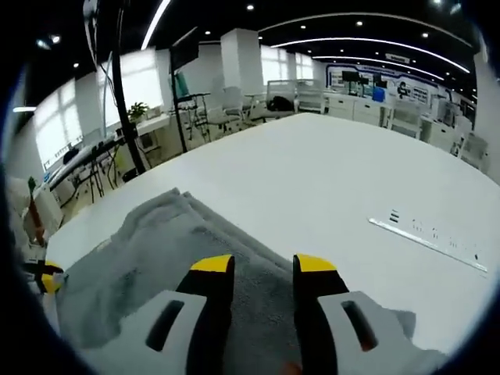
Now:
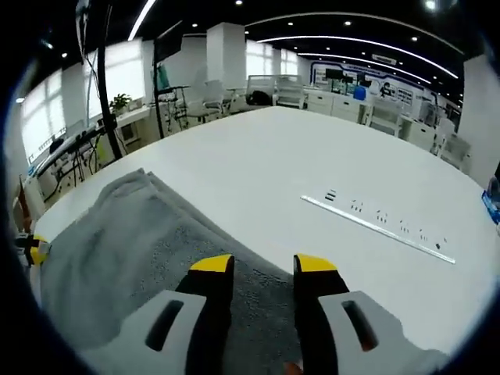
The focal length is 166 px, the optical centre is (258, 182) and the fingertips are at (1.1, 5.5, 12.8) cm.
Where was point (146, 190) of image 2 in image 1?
[186, 216]
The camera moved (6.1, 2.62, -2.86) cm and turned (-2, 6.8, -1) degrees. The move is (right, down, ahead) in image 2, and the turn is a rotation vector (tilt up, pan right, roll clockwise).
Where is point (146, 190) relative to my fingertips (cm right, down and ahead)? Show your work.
In image 1: (186, 216)
Lens distortion: too large to triangulate
Estimated depth: about 23.4 cm
Right of the camera: about -19.0 cm
Down from the camera: about 1.3 cm
From the fingertips = (right, down, depth) - fingertips = (-19.0, 1.3, 23.4) - (1.1, 5.5, 12.8) = (-20.1, -4.2, 10.6) cm
Is that point where the fingertips would close? no
